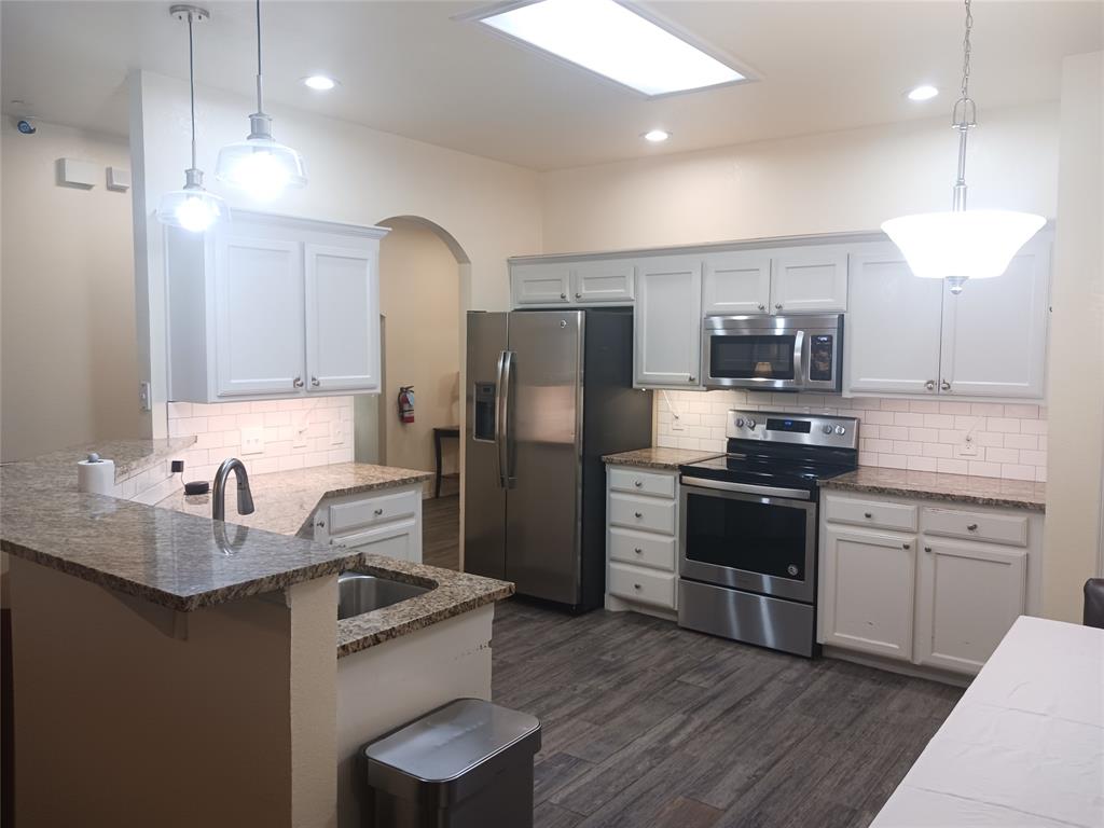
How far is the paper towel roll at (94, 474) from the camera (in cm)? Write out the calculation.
Edges: (96, 453), (96, 493)
True span ≈ 11.6 cm
Span in pixels = 493 − 453 = 40 px
Focal length ≈ 850 px
Depth = focal length × true span / span in pixels = 850 × 11.6 / 40 = 246.5 cm
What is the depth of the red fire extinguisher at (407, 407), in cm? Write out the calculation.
Edges: (405, 386), (406, 423)
True span ≈ 36.0 cm
Span in pixels = √((406 − 405)² + (423 − 386)²) = 37 px
Depth = focal length × true span / span in pixels = 850 × 36.0 / 37 = 827.0 cm
